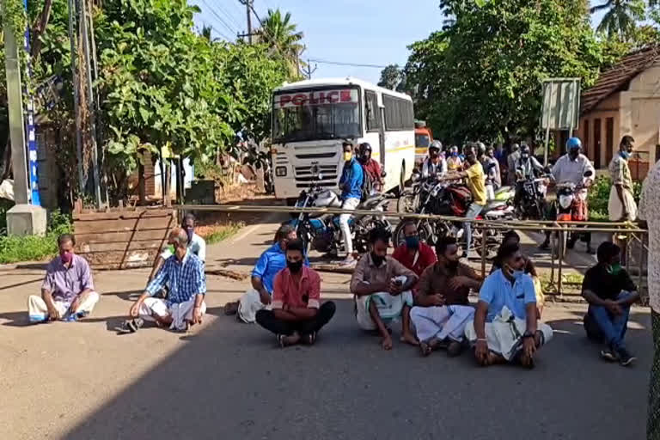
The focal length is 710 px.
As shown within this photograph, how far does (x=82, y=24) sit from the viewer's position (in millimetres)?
12648

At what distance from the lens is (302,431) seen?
4645 mm

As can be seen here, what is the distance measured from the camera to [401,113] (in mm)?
22562

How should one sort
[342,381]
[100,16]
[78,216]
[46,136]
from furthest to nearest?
[46,136], [100,16], [78,216], [342,381]

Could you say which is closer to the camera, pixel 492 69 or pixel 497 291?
pixel 497 291

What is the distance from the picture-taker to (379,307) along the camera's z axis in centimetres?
673

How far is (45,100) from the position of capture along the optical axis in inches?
569

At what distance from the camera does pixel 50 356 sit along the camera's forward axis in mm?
6508

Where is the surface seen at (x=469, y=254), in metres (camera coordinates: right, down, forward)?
(2.12, 0.53, 10.80)

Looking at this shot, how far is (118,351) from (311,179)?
30.3ft

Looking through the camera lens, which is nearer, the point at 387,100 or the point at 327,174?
the point at 327,174

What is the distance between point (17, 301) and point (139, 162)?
5841 millimetres

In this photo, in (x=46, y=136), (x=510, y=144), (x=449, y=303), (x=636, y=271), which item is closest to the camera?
(x=449, y=303)

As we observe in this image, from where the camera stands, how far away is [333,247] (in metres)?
10.9

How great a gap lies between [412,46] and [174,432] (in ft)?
107

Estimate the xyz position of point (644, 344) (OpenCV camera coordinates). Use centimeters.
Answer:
(289, 114, 656)

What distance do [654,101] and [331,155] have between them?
13765mm

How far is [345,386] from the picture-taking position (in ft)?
18.1

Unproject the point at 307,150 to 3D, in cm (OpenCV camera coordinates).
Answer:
(-49, -150, 1546)

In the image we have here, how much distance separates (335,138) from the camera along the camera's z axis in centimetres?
1538

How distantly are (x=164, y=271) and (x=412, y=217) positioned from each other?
3.11 meters

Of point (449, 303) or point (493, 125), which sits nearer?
point (449, 303)

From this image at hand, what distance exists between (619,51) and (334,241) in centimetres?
2117
